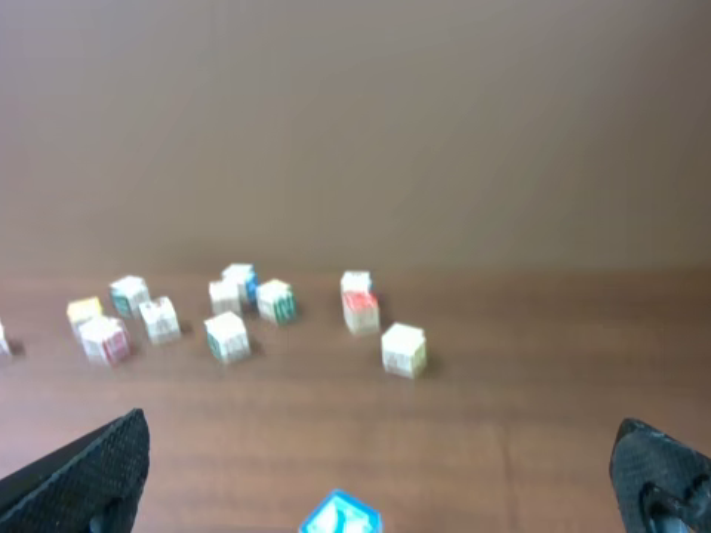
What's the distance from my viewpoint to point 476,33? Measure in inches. 20.4 in.
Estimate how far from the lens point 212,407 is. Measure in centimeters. 41.2 cm.
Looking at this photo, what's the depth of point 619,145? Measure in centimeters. 55.0 cm.
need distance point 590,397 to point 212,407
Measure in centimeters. 31.6 cm.
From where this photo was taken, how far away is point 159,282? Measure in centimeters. 65.8 cm.
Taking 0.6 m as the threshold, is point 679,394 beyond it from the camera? Nope.
